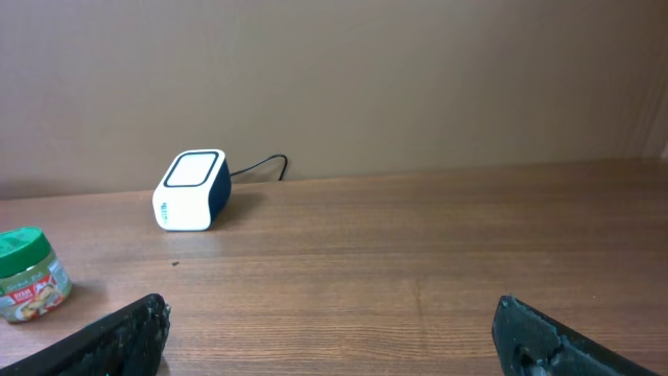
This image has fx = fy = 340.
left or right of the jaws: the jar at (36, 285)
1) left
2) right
1
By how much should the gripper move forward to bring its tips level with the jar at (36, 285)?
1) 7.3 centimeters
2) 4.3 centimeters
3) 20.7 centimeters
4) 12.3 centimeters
3
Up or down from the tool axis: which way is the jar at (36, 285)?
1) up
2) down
2
